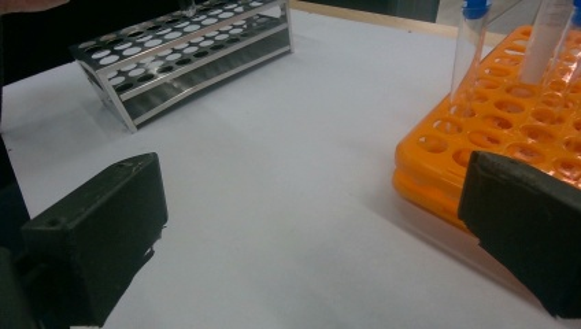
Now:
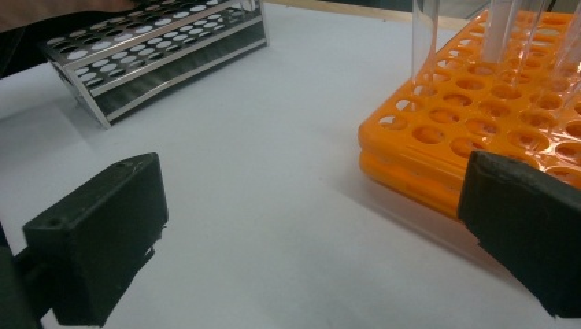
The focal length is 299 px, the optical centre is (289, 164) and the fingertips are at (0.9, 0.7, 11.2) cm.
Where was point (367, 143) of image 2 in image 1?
[404, 163]
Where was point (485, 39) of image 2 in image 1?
[525, 58]
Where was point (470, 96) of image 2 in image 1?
[510, 119]
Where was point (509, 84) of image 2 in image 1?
[550, 108]
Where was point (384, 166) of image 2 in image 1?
[419, 187]
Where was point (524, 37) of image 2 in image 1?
[570, 59]
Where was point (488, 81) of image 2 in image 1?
[528, 104]
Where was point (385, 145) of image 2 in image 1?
[424, 168]
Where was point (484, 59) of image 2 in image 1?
[522, 80]
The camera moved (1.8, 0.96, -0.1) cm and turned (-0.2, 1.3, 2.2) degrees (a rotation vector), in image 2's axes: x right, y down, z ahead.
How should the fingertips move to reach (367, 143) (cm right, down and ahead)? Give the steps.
In image 1: (404, 163)
Lens distortion: small
With the camera's turn undone = (404, 163) rotated by (0.2, -1.3, -2.2) degrees = (396, 158)
Parallax in x = 396 - 367 = 29 px
Pixels from centre = 396 - 289 = 107 px
Depth = (focal length * move right - pixels from centre * move ahead) / parallax = (299 * 1.8 - 107 * (-0.1)) / 29 = (538.2 - (-10.7)) / 29 = 548.9 / 29 = 18.9 cm
Right of the camera = (x - centre x) * depth / focal length = (367 - 289) * 18.9 / 299 = 4.9 cm
Down from the camera = (y - centre y) * depth / focal length = (143 - 164) * 18.9 / 299 = -1.3 cm
From the fingertips = (right, down, depth) - fingertips = (4.9, -1.3, 18.9) - (0.9, 0.7, 11.2) = (4.0, -2.0, 7.7) cm
Between the fingers? no
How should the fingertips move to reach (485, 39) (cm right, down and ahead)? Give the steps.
In image 1: (525, 58)
Lens distortion: small
With the camera's turn undone = (525, 58) rotated by (0.2, -1.3, -2.2) degrees = (510, 50)
Parallax in x = 510 - 485 = 25 px
Pixels from centre = 510 - 289 = 221 px
Depth = (focal length * move right - pixels from centre * move ahead) / parallax = (299 * 1.8 - 221 * (-0.1)) / 25 = (538.2 - (-22.1)) / 25 = 560.3 / 25 = 22.4 cm
Right of the camera: about 14.8 cm
Down from the camera: about -9.5 cm
From the fingertips = (right, down, depth) - fingertips = (14.8, -9.5, 22.4) - (0.9, 0.7, 11.2) = (13.9, -10.2, 11.2) cm
Between the fingers? no
